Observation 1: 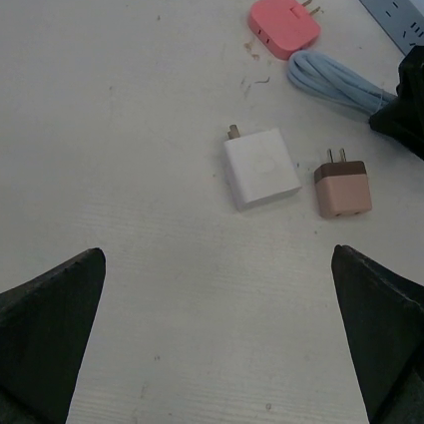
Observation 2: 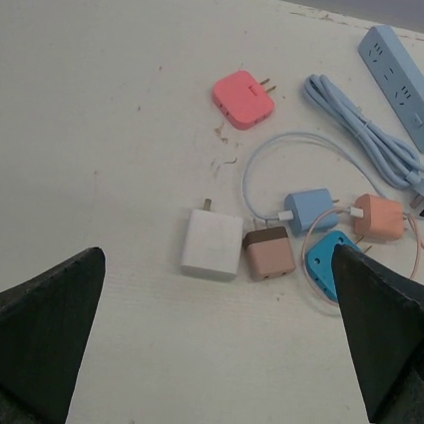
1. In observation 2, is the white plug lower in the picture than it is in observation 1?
yes
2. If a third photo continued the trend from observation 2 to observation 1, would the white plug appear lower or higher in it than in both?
higher
